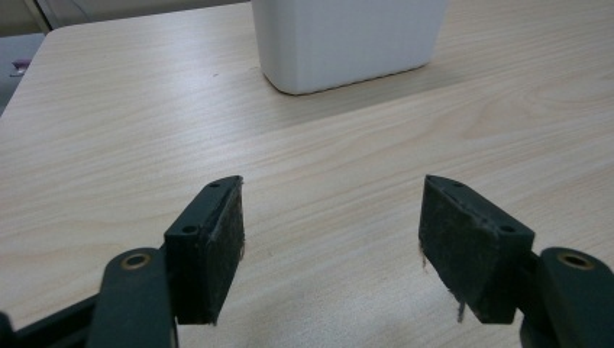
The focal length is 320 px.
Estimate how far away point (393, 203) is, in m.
0.158
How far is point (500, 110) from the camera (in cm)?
22.0
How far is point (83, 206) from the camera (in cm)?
15.7
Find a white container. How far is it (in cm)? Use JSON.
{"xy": [335, 42], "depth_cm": 21.4}
